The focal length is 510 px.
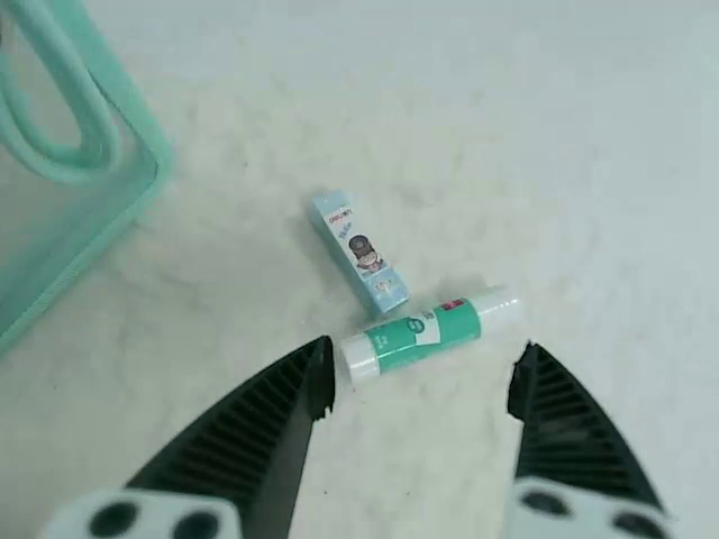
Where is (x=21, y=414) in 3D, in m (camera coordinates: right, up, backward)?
(-0.137, -0.057, -0.198)

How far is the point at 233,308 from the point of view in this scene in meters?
0.22

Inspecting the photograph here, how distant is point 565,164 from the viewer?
0.881 feet

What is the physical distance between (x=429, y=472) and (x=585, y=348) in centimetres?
9.4

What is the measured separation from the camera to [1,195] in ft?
0.73

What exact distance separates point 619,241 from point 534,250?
0.154ft

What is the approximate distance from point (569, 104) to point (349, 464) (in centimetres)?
22.0

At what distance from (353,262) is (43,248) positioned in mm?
132

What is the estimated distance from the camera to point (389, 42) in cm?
27.7

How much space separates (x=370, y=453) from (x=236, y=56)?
204 mm

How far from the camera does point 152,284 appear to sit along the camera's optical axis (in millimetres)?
219

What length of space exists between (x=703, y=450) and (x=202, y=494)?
0.789 feet

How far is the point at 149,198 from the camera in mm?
230

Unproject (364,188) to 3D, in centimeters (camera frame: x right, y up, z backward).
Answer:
(-0.3, 4.0, -24.8)

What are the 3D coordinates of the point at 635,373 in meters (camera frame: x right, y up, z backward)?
(0.124, -0.049, -0.239)

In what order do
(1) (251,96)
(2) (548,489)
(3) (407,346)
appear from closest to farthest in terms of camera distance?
(2) (548,489) < (3) (407,346) < (1) (251,96)

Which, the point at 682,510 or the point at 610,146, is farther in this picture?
the point at 610,146

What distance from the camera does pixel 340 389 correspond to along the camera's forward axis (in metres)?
0.22

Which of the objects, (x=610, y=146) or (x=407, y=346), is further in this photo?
(x=610, y=146)

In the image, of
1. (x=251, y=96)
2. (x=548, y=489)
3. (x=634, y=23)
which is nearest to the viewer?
(x=548, y=489)

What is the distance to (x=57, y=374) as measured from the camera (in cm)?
20.4

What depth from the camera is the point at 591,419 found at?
0.10 m

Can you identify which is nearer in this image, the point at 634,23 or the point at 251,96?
the point at 251,96
